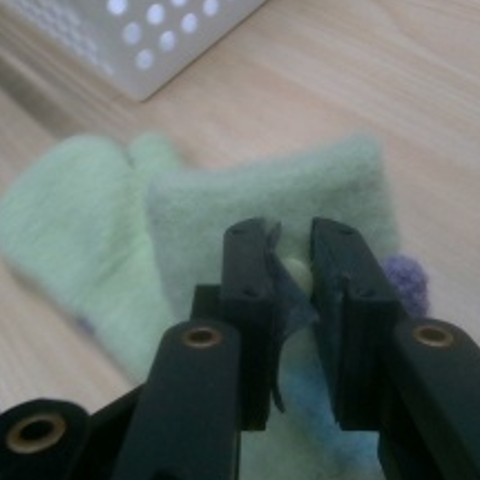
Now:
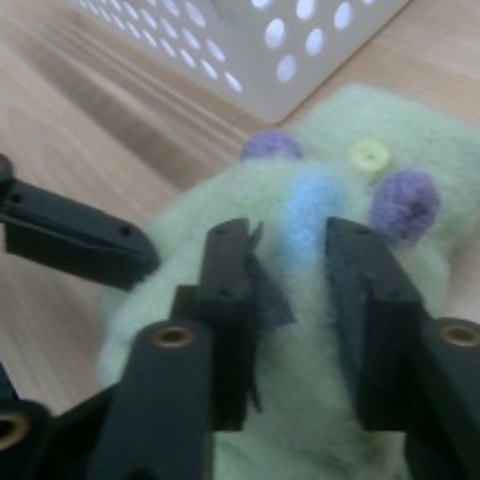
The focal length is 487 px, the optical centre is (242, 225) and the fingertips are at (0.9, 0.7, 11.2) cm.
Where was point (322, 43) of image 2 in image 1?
[174, 42]
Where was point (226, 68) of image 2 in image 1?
[101, 57]
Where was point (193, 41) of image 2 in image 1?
[76, 35]
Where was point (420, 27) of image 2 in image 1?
[253, 35]
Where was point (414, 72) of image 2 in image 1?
[243, 67]
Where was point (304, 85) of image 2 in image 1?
[163, 73]
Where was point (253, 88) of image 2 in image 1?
[121, 73]
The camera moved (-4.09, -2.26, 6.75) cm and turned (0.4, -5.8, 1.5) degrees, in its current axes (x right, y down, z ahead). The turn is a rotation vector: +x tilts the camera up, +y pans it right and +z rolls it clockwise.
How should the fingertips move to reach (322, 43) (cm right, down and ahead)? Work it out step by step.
In image 1: (174, 42)
Lens distortion: small
Without the rotation = (174, 42) rotated by (-0.4, 5.8, -1.5) degrees = (219, 49)
Parallax in x = 219 − 322 = -103 px
Pixels from centre = 219 − 242 = -23 px
Depth = (focal length × move right − pixels from centre × move ahead) ÷ parallax = (487 × (-4.09) − (-23) × 6.75) ÷ (-103) = (-1991.83 − (-155.25)) ÷ (-103) = -1836.58 ÷ (-103) = 17.8 cm
Right of the camera = (x − centre x) × depth ÷ focal length = (322 − 242) × 17.8 ÷ 487 = 2.9 cm
Down from the camera = (y − centre y) × depth ÷ focal length = (43 − 225) × 17.8 ÷ 487 = -6.7 cm
Offset = (right, down, depth) − fingertips = (2.9, -6.7, 17.8) − (0.9, 0.7, 11.2) = (2.0, -7.4, 6.6) cm
If I closed now, would that point be between the fingertips? no
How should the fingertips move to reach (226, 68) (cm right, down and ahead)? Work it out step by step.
In image 1: (101, 57)
Lens distortion: small
Without the rotation = (101, 57) rotated by (-0.4, 5.8, -1.5) degrees = (149, 68)
Parallax in x = 149 − 226 = -77 px
Pixels from centre = 149 − 242 = -93 px
Depth = (focal length × move right − pixels from centre × move ahead) ÷ parallax = (487 × (-4.09) − (-93) × 6.75) ÷ (-77) = (-1991.83 − (-627.75)) ÷ (-77) = -1364.08 ÷ (-77) = 17.7 cm
Right of the camera = (x − centre x) × depth ÷ focal length = (226 − 242) × 17.7 ÷ 487 = -0.6 cm
Down from the camera = (y − centre y) × depth ÷ focal length = (68 − 225) × 17.7 ÷ 487 = -5.7 cm
Offset = (right, down, depth) − fingertips = (-0.6, -5.7, 17.7) − (0.9, 0.7, 11.2) = (-1.5, -6.4, 6.5) cm
If I closed now, would that point be between the fingertips? no
